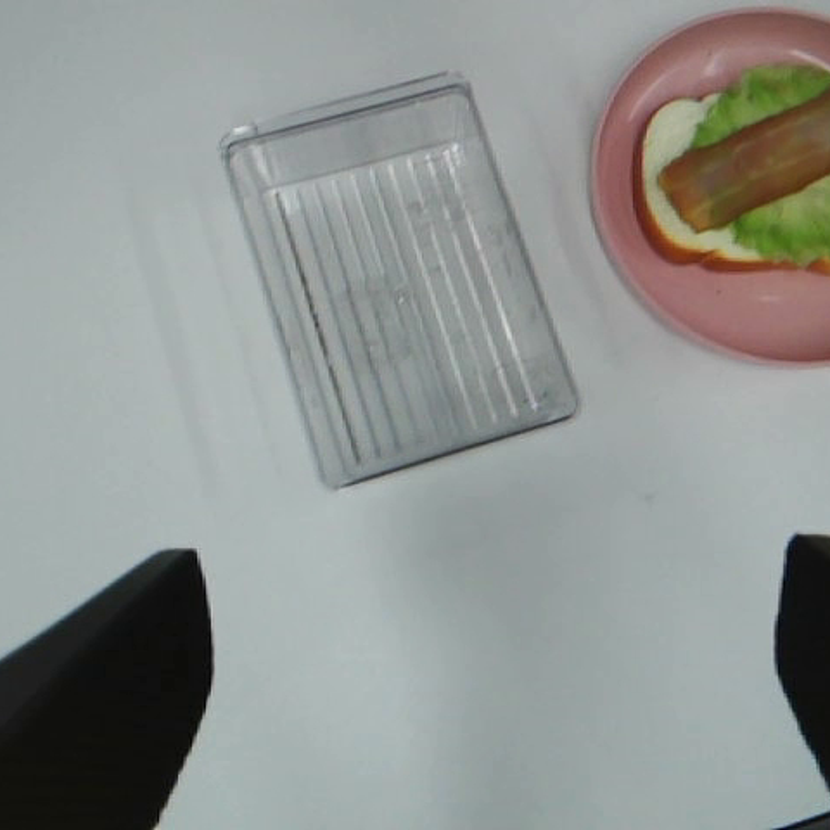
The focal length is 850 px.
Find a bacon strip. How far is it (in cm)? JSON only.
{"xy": [775, 156], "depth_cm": 45.9}
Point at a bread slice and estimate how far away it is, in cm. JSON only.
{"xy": [671, 128], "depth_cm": 47.4}
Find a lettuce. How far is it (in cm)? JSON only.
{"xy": [825, 220], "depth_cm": 46.2}
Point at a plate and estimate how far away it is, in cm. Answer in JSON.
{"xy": [794, 315], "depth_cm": 47.6}
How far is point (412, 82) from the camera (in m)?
0.495
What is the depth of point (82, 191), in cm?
47.3
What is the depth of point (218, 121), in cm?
48.6
